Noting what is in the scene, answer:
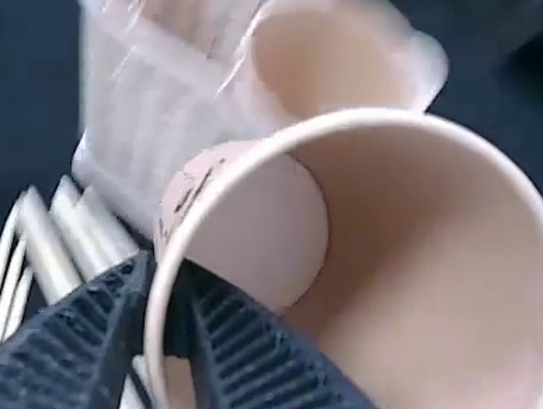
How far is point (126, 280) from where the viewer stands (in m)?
0.119

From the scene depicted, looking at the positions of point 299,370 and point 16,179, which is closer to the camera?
point 299,370

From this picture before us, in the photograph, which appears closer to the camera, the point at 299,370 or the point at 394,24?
the point at 299,370

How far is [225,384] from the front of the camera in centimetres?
9.5

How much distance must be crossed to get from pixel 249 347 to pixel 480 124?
15.35 inches

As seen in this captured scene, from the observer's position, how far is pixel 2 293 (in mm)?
327

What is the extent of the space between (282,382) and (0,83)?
32.7 centimetres

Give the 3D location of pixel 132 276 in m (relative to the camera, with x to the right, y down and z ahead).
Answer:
(-0.026, 0.014, 0.121)

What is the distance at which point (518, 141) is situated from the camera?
0.458 meters

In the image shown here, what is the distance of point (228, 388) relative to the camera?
0.095 meters

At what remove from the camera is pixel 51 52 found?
378 mm

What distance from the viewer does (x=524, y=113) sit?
0.468 metres

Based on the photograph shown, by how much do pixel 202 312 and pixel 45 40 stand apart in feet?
1.050

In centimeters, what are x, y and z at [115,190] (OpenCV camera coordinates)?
(-9.0, -0.8, 36.1)

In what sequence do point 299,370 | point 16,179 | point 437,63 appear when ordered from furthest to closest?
point 437,63 > point 16,179 > point 299,370

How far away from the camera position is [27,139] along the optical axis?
0.357m
